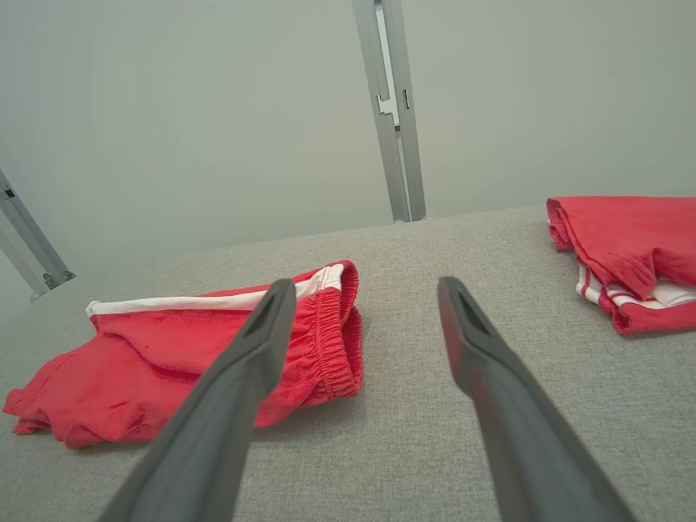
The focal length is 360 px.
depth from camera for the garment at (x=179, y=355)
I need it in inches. 10.8 inches
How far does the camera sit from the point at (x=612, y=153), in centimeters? 64.7 centimeters
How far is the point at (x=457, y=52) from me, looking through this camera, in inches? 23.9 inches
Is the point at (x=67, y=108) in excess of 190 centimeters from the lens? No
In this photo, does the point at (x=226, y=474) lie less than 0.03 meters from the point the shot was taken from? No
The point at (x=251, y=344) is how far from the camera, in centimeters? 8.3 centimeters
